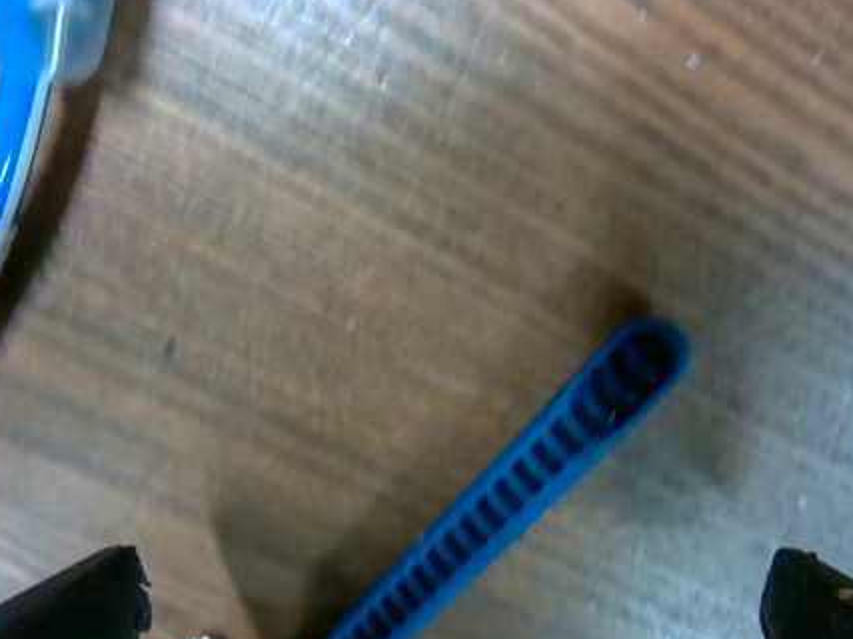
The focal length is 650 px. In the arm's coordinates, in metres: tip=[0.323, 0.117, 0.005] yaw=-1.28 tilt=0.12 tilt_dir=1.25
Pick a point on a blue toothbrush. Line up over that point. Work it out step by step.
Blue toothbrush: pixel (18, 30)
Going straight down, the gripper lands at: (456, 545)
Error right in the image ≈ -0.054 m
Error up in the image ≈ 0.074 m
Image right, in the arm's axes = (cos(yaw), sin(yaw)) = (cos(-1.28), sin(-1.28)) = (0.287, -0.958)
Image up, in the arm's axes = (-sin(yaw), cos(yaw)) = (0.958, 0.287)
Move = error right × image right + error up × image up = -0.054 × (0.287, -0.958) + 0.074 × (0.958, 0.287) = (0.055, 0.073) m
New position = tip + move = (0.323, 0.117) + (0.055, 0.073) = (0.378, 0.190) m
Length of the move = √(0.055² + 0.073²) = 0.091 m
Already lined up (within 0.02 m)? 0.091 ≥ 0.02, so no
